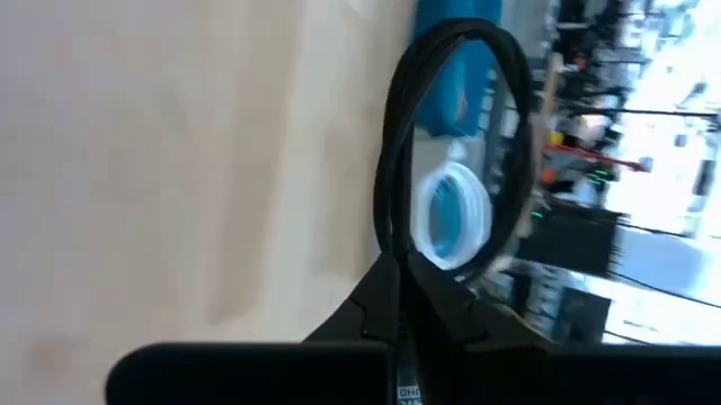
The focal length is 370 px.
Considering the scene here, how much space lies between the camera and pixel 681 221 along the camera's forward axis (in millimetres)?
2823

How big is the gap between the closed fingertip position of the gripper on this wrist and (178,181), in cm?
15.4

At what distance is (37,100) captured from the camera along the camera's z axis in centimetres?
14.5

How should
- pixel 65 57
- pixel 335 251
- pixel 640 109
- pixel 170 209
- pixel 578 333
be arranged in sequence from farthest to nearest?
pixel 640 109 → pixel 578 333 → pixel 335 251 → pixel 170 209 → pixel 65 57

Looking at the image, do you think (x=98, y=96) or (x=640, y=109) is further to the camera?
(x=640, y=109)

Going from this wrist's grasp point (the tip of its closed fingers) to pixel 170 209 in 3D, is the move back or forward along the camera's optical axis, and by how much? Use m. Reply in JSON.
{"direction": "forward", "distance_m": 0.097}

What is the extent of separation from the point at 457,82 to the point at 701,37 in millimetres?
3826

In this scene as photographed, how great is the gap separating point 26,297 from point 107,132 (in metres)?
0.079

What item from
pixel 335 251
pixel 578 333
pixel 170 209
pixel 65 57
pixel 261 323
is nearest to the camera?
pixel 65 57

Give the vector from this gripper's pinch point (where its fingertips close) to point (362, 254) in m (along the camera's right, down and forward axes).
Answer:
(-0.011, 0.041, 0.318)

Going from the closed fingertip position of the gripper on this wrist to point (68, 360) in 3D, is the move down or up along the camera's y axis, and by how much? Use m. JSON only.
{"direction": "down", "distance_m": 0.057}

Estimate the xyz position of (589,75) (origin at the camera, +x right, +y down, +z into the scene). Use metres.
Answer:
(1.961, -1.107, 3.119)

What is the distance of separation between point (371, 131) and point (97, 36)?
272mm

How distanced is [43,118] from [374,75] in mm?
291

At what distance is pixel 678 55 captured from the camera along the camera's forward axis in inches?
116.69

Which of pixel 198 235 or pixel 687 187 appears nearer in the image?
pixel 198 235

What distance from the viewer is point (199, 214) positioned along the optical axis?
22.5 centimetres

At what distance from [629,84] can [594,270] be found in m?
1.671

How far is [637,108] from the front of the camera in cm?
299.6

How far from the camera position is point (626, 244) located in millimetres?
2906

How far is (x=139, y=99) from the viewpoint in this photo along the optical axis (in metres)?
0.178

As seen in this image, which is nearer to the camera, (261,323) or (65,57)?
(65,57)

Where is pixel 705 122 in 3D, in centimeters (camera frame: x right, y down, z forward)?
(270.6, -64.7, 284.9)

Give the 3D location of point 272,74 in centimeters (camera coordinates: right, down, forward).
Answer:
(-6.3, -9.0, 25.3)

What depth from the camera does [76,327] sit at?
0.573 feet

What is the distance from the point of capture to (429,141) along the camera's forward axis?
454mm

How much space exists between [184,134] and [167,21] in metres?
0.057
